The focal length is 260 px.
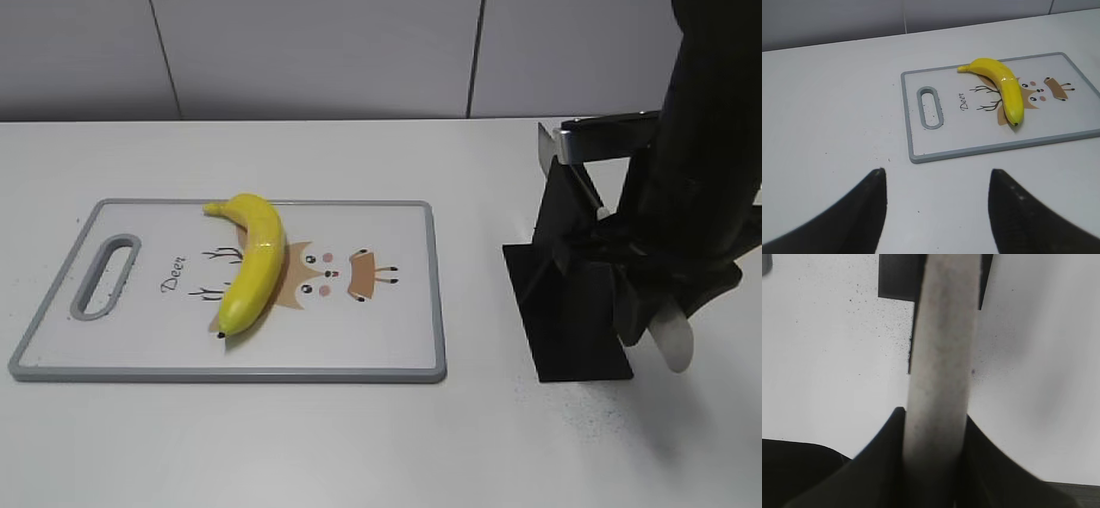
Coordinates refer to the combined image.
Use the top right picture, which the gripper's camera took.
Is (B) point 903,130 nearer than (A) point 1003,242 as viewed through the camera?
No

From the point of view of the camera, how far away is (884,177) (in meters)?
0.112

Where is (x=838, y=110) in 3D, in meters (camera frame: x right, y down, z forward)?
(-0.181, -0.017, 0.496)

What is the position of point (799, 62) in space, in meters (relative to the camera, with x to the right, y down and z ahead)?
(-0.308, -0.131, 0.604)

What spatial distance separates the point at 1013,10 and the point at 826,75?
504 millimetres

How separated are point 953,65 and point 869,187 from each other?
19.63 inches

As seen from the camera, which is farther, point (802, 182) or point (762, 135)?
point (762, 135)

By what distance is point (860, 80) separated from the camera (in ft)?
1.813

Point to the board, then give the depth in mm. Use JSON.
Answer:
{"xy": [947, 137], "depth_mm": 440}

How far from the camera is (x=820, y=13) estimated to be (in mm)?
629

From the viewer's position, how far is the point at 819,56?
617 millimetres

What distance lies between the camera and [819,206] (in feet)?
1.216

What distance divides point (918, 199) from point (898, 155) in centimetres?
8.4

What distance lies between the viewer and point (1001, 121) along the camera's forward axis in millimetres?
456

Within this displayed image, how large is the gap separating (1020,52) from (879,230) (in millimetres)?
575

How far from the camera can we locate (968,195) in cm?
37.4

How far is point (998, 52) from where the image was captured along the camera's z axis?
60.4 cm

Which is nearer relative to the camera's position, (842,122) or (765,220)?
(765,220)
